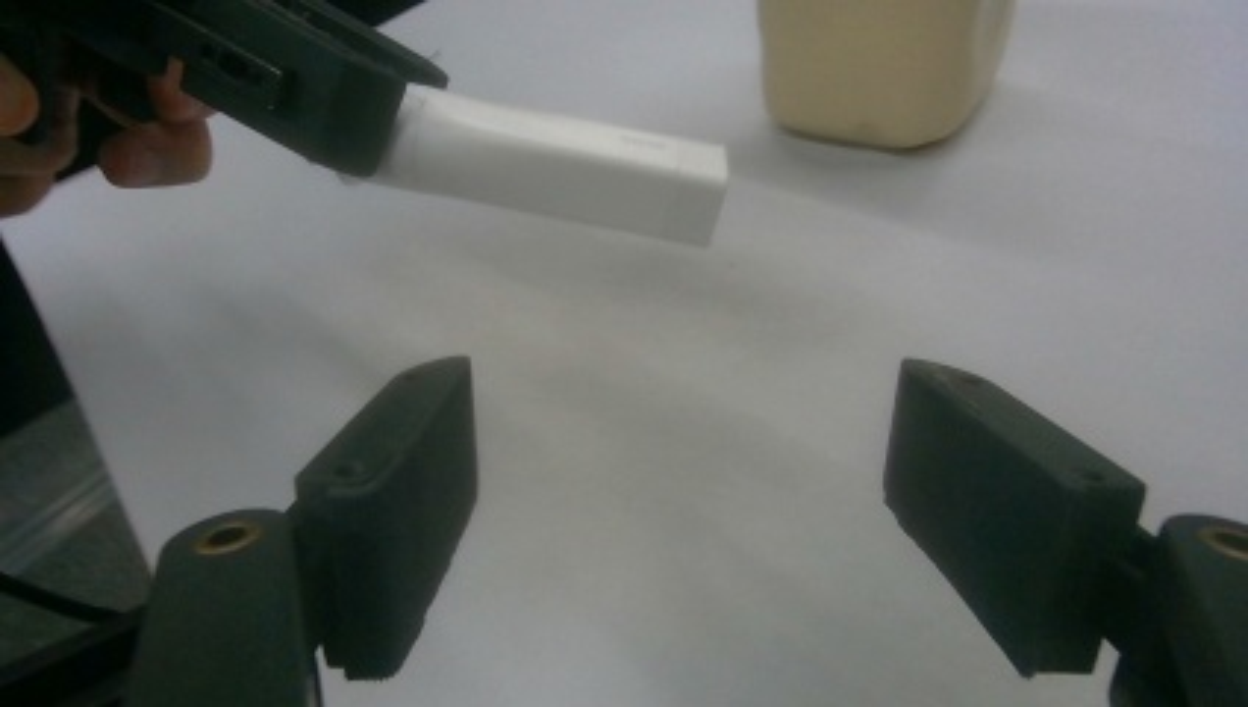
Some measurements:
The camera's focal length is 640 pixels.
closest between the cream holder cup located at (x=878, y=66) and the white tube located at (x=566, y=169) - the white tube
